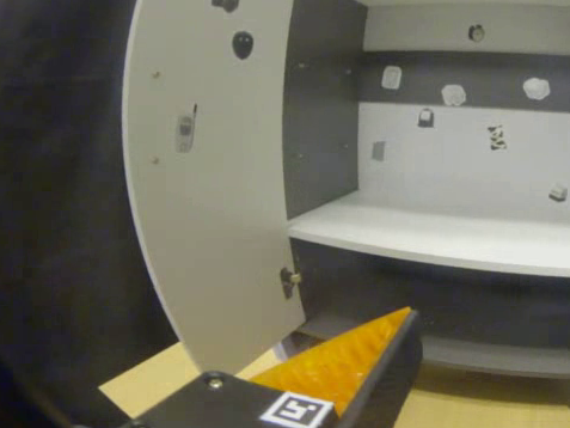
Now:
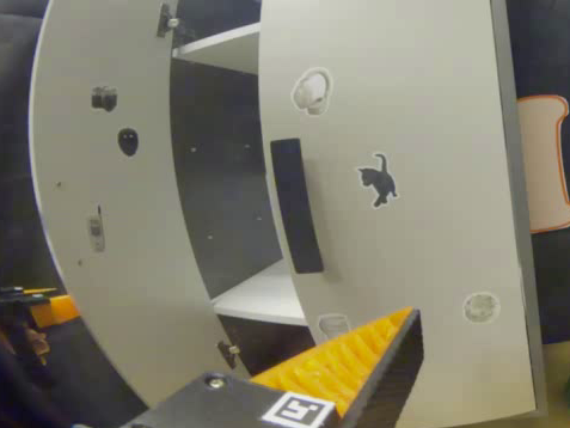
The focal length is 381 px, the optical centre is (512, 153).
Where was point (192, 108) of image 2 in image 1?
[307, 25]
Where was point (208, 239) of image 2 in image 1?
[298, 158]
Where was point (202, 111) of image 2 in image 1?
[314, 31]
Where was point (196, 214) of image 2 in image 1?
[291, 132]
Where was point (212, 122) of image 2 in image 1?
[322, 45]
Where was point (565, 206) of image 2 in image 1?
out of view
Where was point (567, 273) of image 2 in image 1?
out of view
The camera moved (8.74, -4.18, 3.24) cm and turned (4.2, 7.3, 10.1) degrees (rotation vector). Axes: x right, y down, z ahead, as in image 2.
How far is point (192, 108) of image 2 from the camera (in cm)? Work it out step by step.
Same point in image 1: (307, 25)
Lens distortion: too large to triangulate
Estimated depth ≈ 44.2 cm
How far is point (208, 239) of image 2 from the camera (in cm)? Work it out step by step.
Same point in image 1: (298, 158)
Lens distortion: too large to triangulate
Estimated depth ≈ 45.2 cm
